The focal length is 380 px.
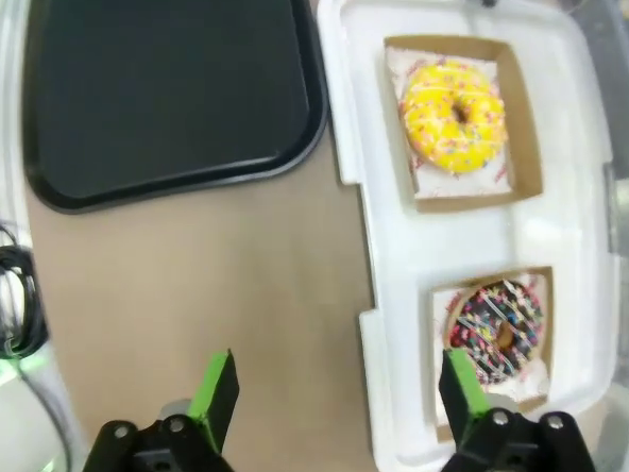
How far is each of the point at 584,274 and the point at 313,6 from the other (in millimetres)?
382

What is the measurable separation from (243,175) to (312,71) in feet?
0.337

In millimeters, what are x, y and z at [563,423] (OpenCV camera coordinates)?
(72, 55, 85)

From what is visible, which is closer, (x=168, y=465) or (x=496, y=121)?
(x=168, y=465)

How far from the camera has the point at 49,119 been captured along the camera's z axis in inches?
10.74

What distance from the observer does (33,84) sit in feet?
0.868

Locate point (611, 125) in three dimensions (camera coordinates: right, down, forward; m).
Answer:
(0.324, -0.122, 0.317)

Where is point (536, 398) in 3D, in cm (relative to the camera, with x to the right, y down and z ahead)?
(21.9, 16.1, 31.1)

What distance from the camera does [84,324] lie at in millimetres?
284

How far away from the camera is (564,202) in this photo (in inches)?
13.11

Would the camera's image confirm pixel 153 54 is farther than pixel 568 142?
No

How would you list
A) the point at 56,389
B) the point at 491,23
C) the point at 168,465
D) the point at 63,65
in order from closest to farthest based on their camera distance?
the point at 168,465 < the point at 63,65 < the point at 491,23 < the point at 56,389

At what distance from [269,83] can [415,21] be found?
0.145 m

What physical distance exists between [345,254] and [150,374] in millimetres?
196

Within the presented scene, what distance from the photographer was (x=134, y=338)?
11.41 inches

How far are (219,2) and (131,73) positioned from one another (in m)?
0.098

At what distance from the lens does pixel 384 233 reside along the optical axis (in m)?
0.298

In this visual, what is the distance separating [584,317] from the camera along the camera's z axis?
339mm

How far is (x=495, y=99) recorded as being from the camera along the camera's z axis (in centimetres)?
28.3

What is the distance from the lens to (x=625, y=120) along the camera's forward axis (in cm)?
30.4

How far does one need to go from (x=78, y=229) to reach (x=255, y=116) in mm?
176

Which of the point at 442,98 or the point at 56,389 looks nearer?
the point at 442,98

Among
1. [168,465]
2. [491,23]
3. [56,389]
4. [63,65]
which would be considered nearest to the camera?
[168,465]
